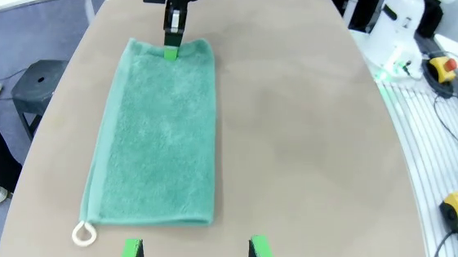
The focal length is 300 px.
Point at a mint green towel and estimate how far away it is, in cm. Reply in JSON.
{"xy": [152, 170], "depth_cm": 39.0}
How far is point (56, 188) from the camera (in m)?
0.379
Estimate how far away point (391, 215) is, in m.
0.353
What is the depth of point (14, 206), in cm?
36.5
